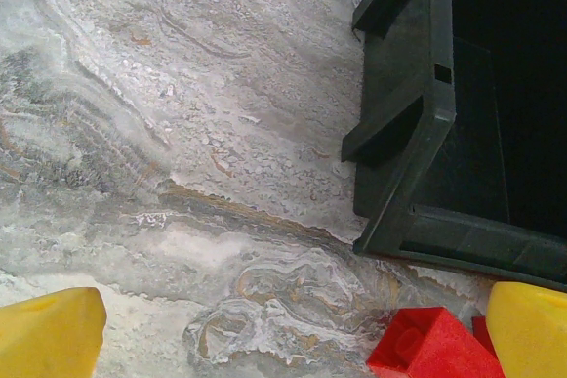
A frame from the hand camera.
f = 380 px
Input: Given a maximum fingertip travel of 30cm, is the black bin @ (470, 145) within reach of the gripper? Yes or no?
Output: yes
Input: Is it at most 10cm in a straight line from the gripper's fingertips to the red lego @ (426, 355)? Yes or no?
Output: yes
